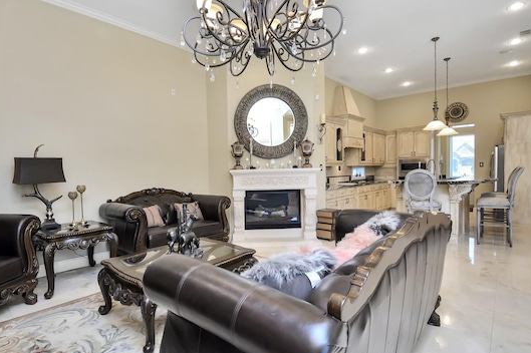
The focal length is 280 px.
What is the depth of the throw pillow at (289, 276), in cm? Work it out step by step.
Edge pixels: (241, 275), (337, 260)
True size ≈ 37.1 cm
Apparent size = √((337 - 241)² + (275 - 260)²) = 97 px
Distance from the camera = focal length · true size / apparent size = 280 · 37.1 / 97 = 107.1 cm
